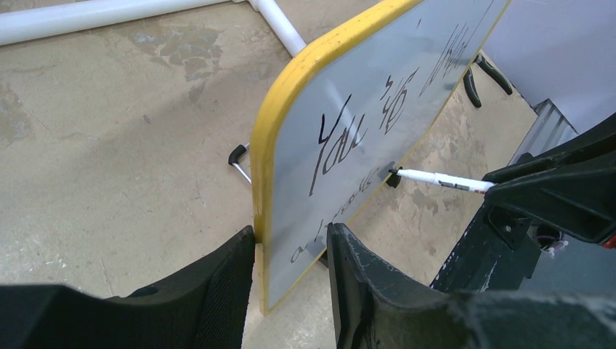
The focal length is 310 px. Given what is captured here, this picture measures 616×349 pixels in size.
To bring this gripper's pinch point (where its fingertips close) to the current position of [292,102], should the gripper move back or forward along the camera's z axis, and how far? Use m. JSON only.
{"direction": "back", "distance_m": 0.063}

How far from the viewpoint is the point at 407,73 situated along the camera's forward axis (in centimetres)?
16.3

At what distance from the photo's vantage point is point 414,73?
0.174 m

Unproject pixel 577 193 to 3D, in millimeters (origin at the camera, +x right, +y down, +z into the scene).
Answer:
(188, 12, 220)

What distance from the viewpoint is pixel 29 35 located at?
305mm

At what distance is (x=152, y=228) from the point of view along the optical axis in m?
0.301

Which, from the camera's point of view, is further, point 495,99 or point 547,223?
point 495,99

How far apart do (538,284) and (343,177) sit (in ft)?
1.502

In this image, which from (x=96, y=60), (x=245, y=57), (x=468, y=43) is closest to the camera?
(x=468, y=43)

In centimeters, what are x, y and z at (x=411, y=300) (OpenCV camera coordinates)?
(2.1, 2.6, 6.5)

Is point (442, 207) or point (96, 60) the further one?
point (442, 207)

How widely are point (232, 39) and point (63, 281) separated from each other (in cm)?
32.5

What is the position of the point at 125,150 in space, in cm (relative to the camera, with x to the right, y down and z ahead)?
(-19.0, -2.7, 31.4)

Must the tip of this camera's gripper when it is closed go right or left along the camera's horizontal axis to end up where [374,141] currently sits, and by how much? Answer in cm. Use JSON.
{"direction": "right", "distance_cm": 4.8}

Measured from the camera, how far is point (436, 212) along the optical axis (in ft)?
1.471

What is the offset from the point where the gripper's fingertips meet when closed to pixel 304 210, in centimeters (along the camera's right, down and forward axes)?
(0.3, -0.7, 1.8)

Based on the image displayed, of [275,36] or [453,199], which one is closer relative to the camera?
[275,36]

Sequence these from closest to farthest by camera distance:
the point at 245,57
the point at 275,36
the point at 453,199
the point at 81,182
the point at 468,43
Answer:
the point at 468,43
the point at 81,182
the point at 245,57
the point at 275,36
the point at 453,199

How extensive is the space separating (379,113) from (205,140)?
0.242 m

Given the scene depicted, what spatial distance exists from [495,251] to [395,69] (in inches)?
16.74

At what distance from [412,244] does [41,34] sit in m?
0.478

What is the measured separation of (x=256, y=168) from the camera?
0.324 ft

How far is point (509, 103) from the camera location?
24.32 inches

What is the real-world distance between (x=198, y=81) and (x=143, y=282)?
228mm

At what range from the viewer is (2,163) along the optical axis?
10.70 inches

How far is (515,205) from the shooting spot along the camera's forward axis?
0.241m

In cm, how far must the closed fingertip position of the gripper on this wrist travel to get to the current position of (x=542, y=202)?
20.0
